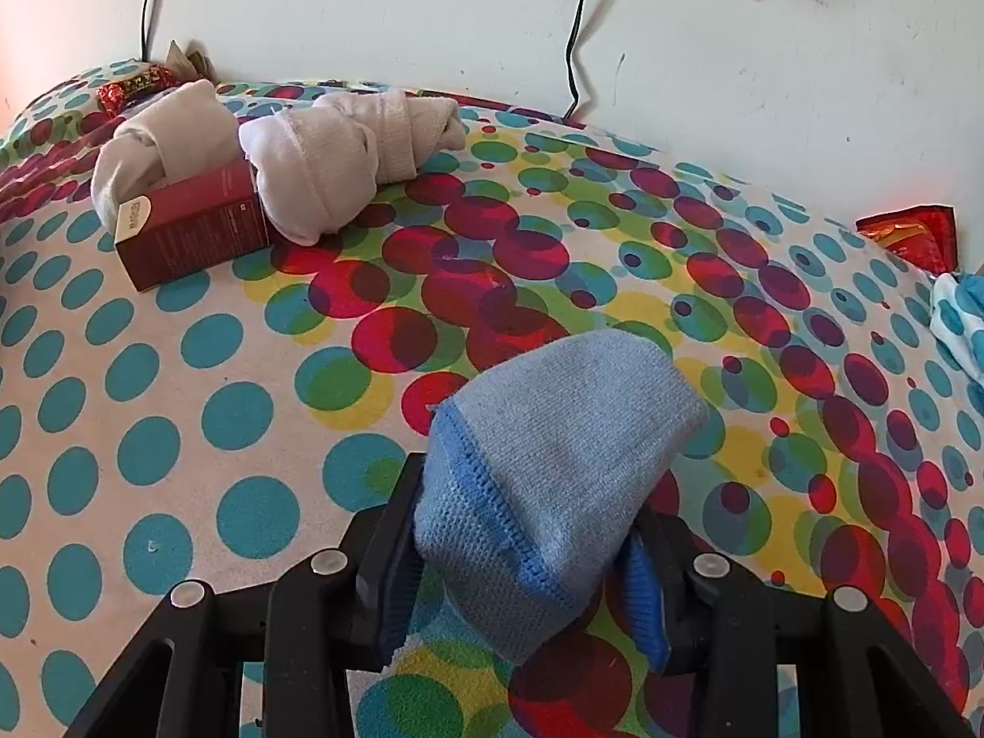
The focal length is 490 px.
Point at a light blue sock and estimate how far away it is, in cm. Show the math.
Pixel: (544, 459)
Opposite edges: (436, 409), (627, 531)
Span in the image = √((627 − 436)² + (531 − 409)²) = 227 px
Actual span ≈ 4.3 cm
Depth = focal length × actual span / span in the image = 490 × 4.3 / 227 = 9.3 cm
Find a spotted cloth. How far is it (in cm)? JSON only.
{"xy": [118, 445], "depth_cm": 11.2}
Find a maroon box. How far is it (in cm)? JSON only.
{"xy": [184, 227], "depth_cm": 14.4}
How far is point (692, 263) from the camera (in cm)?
19.9
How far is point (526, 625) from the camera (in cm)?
8.3
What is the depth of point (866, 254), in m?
0.239
